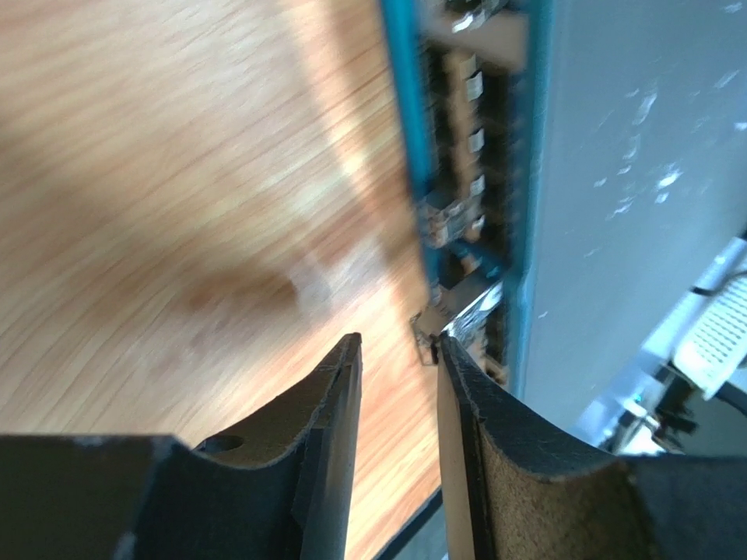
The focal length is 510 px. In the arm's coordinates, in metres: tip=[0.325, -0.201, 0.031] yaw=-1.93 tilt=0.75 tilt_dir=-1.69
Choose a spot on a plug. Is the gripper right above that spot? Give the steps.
Plug: pixel (457, 309)
Spot straight below the gripper: (348, 306)
Offset right in the picture ≈ 0.018 m
Offset up in the picture ≈ 0.009 m
Picture right, in the arm's axes = (cos(yaw), sin(yaw)) = (cos(-1.93), sin(-1.93)) = (-0.352, -0.936)
Picture up, in the arm's axes = (-sin(yaw), cos(yaw)) = (0.936, -0.352)
Move = offset right × picture right + offset up × picture up = 0.018 × (-0.352, -0.936) + 0.009 × (0.936, -0.352) = (0.002, -0.020) m
New position = tip + move = (0.325, -0.201) + (0.002, -0.020) = (0.327, -0.221) m
Length of the move = √(0.002² + (-0.020)²) = 0.02010 m
Lined up (within 0.02 m)? 0.02010 ≥ 0.02, so no
